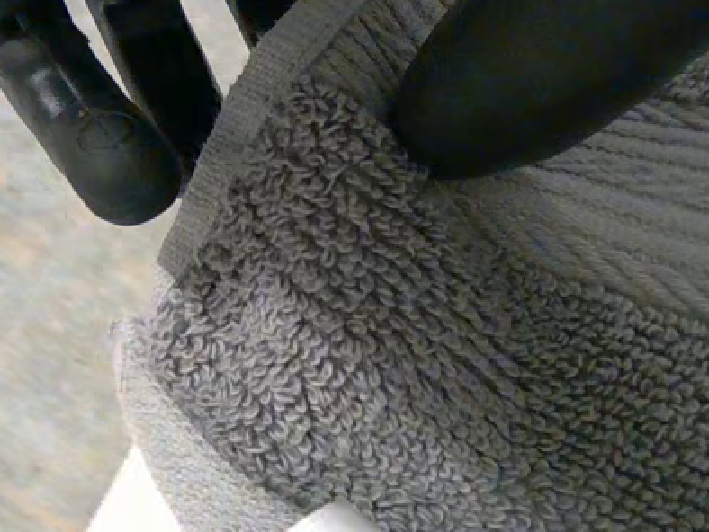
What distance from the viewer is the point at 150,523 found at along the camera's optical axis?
1.421 feet

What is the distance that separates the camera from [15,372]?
50.3 centimetres

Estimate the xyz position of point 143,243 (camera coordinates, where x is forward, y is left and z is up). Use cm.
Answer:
(52.8, 16.0, 1.7)

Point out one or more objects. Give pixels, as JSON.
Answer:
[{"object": "towel", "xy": [558, 381]}]

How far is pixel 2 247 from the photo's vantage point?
490mm

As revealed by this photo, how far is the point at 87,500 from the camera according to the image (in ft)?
1.74

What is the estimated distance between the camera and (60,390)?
0.52m

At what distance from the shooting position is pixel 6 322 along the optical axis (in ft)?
1.63

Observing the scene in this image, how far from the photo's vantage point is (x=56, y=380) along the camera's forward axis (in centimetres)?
51.4

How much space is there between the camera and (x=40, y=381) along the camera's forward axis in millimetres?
510
